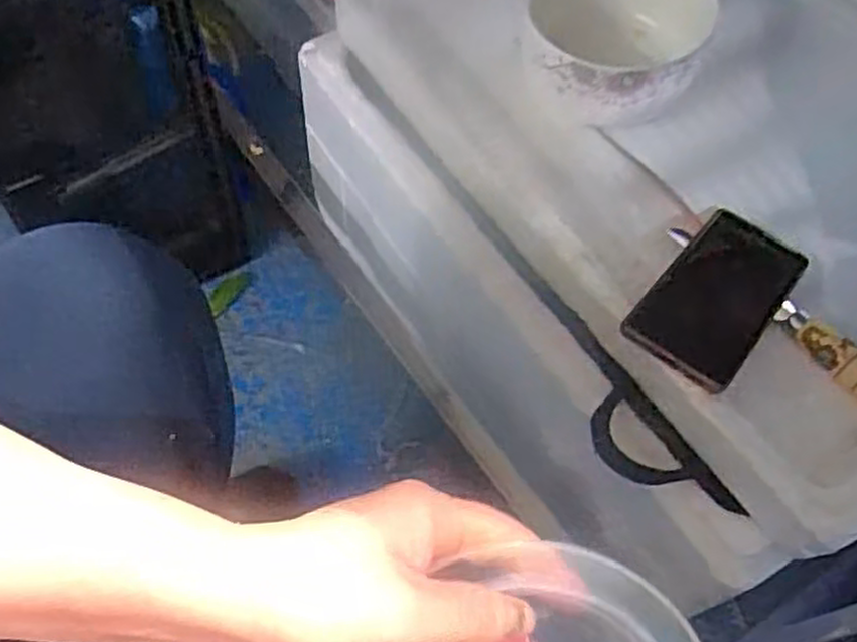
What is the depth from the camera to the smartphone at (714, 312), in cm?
54.4
